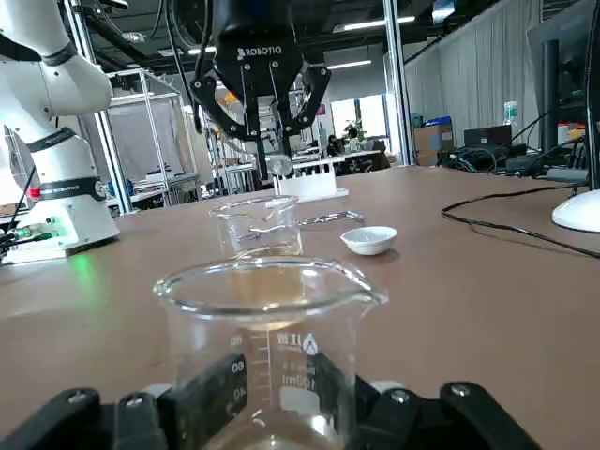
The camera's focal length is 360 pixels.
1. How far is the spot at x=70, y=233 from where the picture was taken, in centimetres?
It's 75.6 centimetres away.
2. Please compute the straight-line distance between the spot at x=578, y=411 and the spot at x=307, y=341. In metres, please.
My estimate is 0.152 metres.
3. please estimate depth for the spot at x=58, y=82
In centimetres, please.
It's roughly 71.0 centimetres from the lens.
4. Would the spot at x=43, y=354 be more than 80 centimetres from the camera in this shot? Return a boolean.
false
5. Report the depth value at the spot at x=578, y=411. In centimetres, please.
Maybe 17.1 centimetres.
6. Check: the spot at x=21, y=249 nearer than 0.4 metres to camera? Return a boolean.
false
